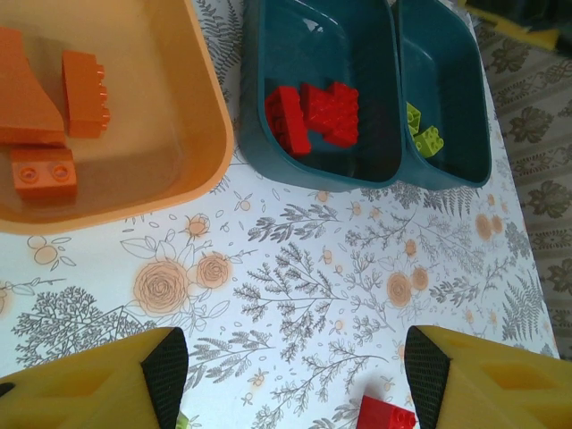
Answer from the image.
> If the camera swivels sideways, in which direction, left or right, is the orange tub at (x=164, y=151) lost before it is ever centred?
right
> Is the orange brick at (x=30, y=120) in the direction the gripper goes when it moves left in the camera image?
yes
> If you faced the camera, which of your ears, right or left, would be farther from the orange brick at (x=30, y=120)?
left
